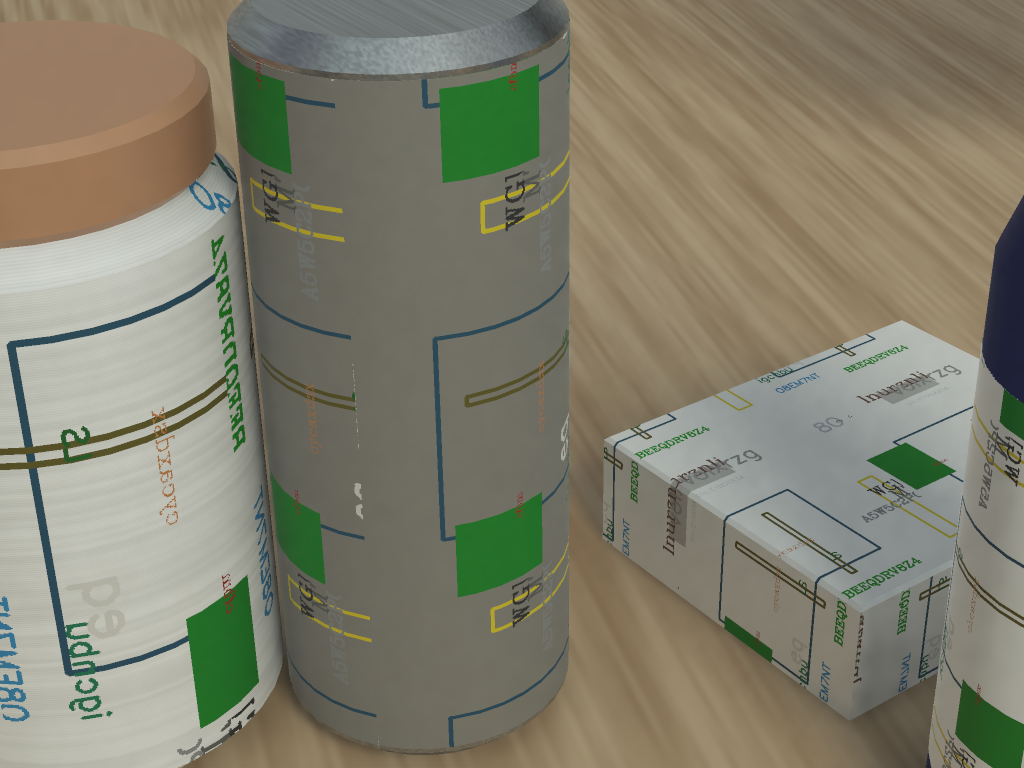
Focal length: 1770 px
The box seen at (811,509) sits 0.339 meters from the camera.
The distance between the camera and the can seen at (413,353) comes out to 0.273 meters.
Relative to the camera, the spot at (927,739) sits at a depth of 0.321 meters.
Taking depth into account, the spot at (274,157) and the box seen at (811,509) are 0.132 meters apart.
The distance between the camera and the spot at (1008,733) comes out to 0.268 meters.
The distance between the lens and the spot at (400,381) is 0.276 meters.
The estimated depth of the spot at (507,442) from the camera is 0.288 meters.
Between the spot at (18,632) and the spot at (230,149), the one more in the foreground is the spot at (18,632).
